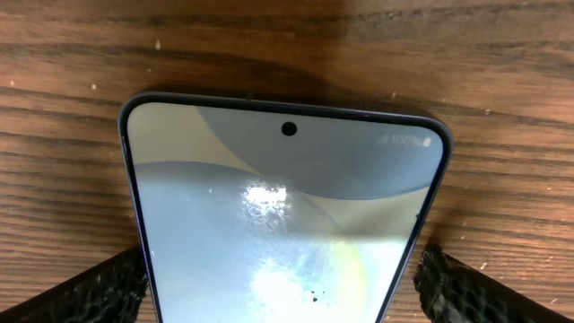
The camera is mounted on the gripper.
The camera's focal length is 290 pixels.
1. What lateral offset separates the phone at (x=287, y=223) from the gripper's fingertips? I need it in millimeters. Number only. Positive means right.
1
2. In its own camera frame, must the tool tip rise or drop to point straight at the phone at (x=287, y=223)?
up
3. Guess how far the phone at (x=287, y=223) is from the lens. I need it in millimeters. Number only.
83
